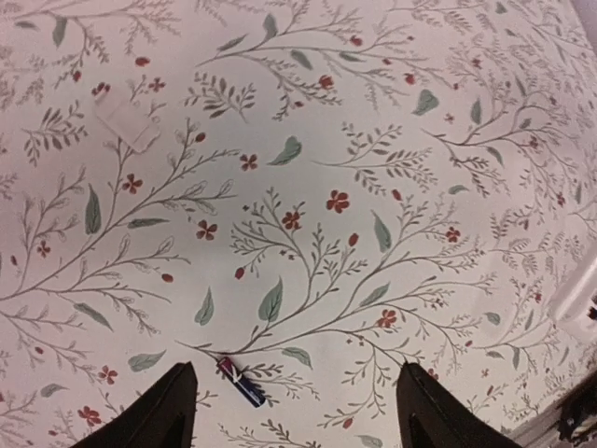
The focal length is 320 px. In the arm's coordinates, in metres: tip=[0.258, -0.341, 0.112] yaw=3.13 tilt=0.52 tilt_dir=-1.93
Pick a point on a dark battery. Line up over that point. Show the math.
Dark battery: pixel (227, 366)
Spot straight below the gripper: (263, 305)
Gap right in the image ≈ -0.026 m
Gap up in the image ≈ -0.044 m
Image right, in the arm's axes = (cos(yaw), sin(yaw)) = (cos(3.13), sin(3.13)) = (-1.000, 0.012)
Image up, in the arm's axes = (-sin(yaw), cos(yaw)) = (-0.012, -1.000)
Move = gap right × image right + gap up × image up = -0.026 × (-1.000, 0.012) + (-0.044) × (-0.012, -1.000) = (0.027, 0.044) m
New position = tip + move = (0.258, -0.341) + (0.027, 0.044) = (0.285, -0.297) m
Distance to move = √(0.027² + 0.044²) = 0.052 m
Lined up before moving (within 0.02 m)? 0.052 ≥ 0.02, so no
